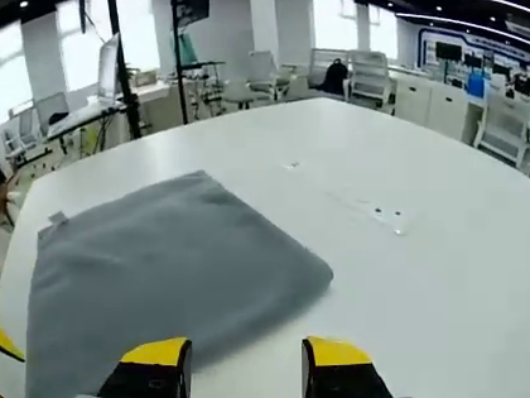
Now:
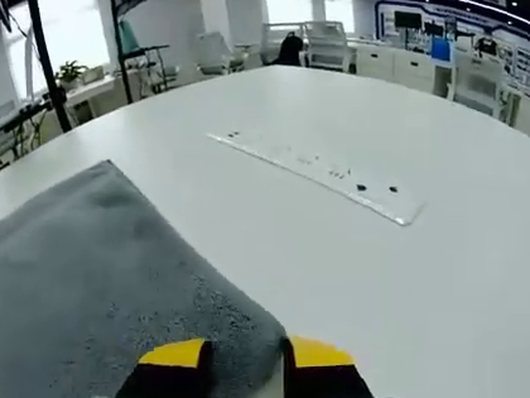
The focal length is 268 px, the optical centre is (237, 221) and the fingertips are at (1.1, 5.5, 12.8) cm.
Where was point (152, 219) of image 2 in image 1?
[255, 217]
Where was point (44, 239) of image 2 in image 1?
[159, 221]
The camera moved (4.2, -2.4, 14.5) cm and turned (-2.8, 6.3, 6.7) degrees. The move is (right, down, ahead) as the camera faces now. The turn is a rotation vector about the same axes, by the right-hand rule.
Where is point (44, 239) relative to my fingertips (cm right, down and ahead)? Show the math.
In image 1: (159, 221)
Lens distortion: too large to triangulate
Depth by eye ≈ 23.0 cm
Right of the camera ≈ -20.5 cm
Down from the camera ≈ 1.9 cm
From the fingertips = (right, down, depth) − fingertips = (-20.5, 1.9, 23.0) − (1.1, 5.5, 12.8) = (-21.6, -3.6, 10.2) cm
Would closing now pinch that exact spot? no
